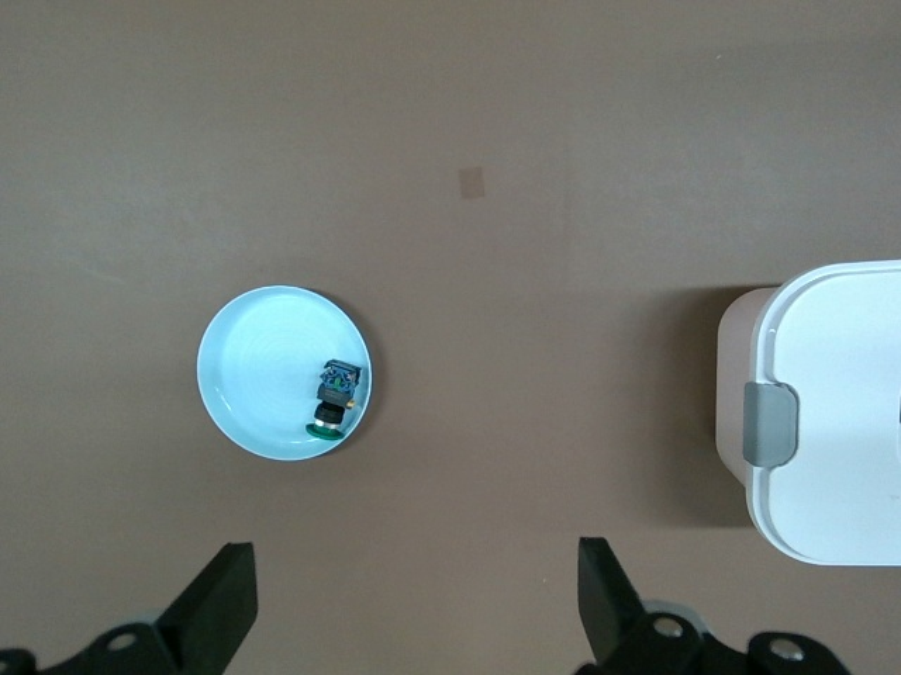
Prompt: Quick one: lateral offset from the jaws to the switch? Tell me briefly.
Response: About 0.110 m to the left.

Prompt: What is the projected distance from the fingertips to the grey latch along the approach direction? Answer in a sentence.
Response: It's 0.245 m.

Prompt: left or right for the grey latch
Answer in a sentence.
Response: The answer is right.

